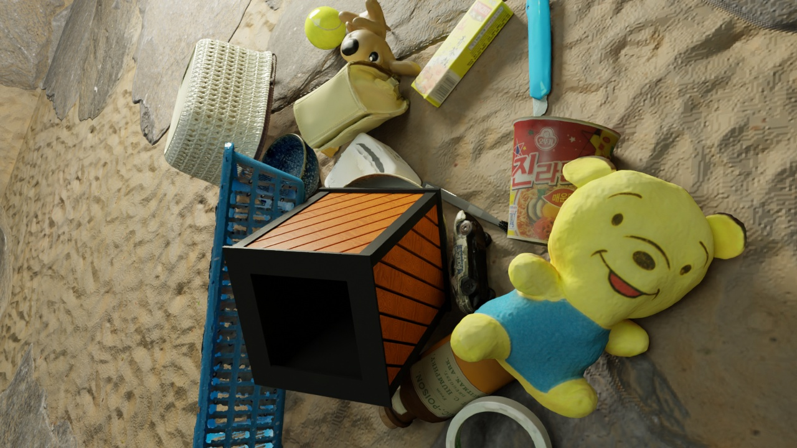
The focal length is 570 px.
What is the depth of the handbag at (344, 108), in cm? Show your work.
Edges: (301, 135), (396, 78)
Actual size ≈ 14.8 cm
Size in pixels = √((396 − 301)² + (135 − 78)²) = 111 px
Depth = focal length × actual size ÷ size in pixels = 570 × 14.8 ÷ 111 = 76.0 cm
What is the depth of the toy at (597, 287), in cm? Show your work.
Edges: (673, 183), (529, 395)
Actual size ≈ 21.0 cm
Size in pixels = √((673 − 529)² + (395 − 183)²) = 256 px
Depth = focal length × actual size ÷ size in pixels = 570 × 21.0 ÷ 256 = 46.8 cm
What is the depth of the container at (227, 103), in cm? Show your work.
Edges: (238, 45), (207, 182)
Actual size ≈ 23.1 cm
Size in pixels = √((238 − 207)² + (182 − 45)²) = 140 px
Depth = focal length × actual size ÷ size in pixels = 570 × 23.1 ÷ 140 = 94.0 cm
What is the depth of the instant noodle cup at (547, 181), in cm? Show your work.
Edges: (543, 115), (543, 244)
Actual size ≈ 12.1 cm
Size in pixels = 244 − 115 = 129 px
Depth = focal length × actual size ÷ size in pixels = 570 × 12.1 ÷ 129 = 53.5 cm
